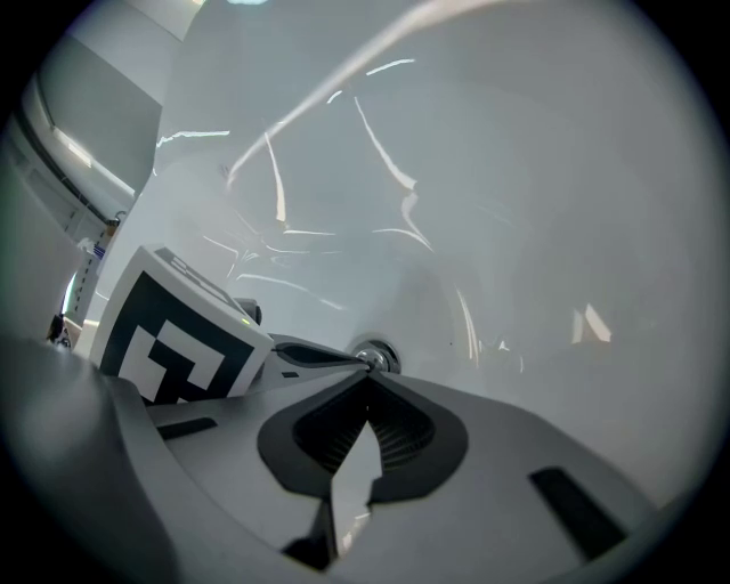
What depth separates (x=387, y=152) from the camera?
0.443ft

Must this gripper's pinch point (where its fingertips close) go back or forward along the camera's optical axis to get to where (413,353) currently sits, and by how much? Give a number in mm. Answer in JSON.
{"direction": "forward", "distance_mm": 56}

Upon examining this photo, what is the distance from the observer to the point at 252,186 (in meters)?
0.236

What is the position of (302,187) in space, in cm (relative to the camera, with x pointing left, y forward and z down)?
(8.4, 20.1, -13.5)

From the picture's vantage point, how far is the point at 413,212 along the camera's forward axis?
142 millimetres

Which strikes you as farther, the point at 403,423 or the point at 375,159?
the point at 375,159

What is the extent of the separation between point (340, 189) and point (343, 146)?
47mm

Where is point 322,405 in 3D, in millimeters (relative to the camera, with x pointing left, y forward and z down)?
(19, 65, 50)

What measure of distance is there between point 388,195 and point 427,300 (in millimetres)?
104

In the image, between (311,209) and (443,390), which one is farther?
(311,209)

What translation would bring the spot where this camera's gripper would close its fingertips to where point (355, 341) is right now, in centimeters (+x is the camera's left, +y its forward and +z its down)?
(0.6, 9.5, 1.0)

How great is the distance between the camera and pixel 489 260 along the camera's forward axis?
0.119 m

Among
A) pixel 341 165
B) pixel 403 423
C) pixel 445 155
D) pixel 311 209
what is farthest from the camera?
pixel 311 209

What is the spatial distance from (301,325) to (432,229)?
0.212 metres

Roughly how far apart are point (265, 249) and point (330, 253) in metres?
0.144

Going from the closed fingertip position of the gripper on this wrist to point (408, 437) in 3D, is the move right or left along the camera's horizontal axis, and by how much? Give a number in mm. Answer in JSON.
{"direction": "right", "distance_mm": 27}

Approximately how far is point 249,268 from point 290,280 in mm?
128

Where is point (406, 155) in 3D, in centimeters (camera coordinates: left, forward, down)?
(-3.6, 12.9, -12.0)

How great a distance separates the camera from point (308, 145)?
0.165 meters

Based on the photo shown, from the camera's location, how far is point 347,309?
20.8cm

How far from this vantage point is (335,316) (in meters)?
0.216

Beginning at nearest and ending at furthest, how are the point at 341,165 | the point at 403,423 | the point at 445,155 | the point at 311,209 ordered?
the point at 403,423, the point at 445,155, the point at 341,165, the point at 311,209

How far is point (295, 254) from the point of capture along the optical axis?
24.2 cm

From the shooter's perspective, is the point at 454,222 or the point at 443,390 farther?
the point at 454,222

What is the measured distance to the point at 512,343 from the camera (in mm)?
111

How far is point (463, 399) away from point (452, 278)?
96mm

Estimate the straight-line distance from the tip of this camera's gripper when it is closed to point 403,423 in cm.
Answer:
4.6
